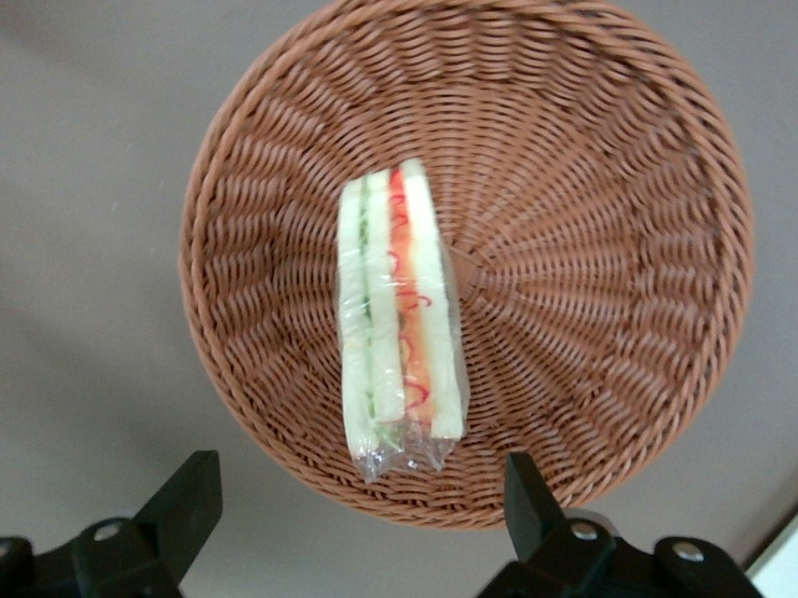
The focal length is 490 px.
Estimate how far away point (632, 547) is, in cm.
10.5
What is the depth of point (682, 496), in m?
0.324
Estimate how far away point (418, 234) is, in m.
0.234
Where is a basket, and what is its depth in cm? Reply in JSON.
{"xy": [599, 251], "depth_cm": 27.8}
